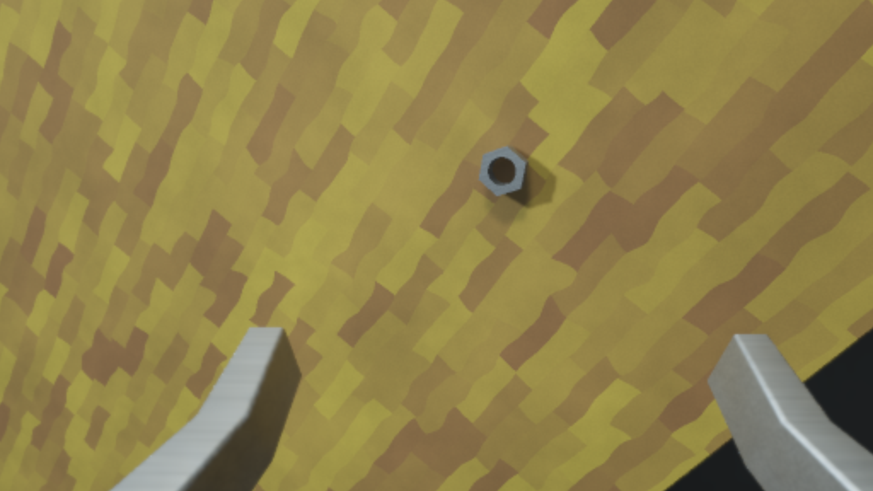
Query: With respect to the gripper, is pixel (x=142, y=220) located on the left or on the right? Format: JSON
Result: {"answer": "left"}
Query: Which way, and how far, should the hand shift sideways to be centered on pixel (x=793, y=155)? [centimetres] Format: JSON Count right as positive.
Result: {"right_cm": 12}
Query: Relative to my gripper, is pixel (x=561, y=58) on the left or the right? Format: JSON
Result: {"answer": "right"}
Query: How far in the gripper's pointing direction does the nut lie beyond the fingertips? [centimetres] Format: JSON
Result: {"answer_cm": 11}
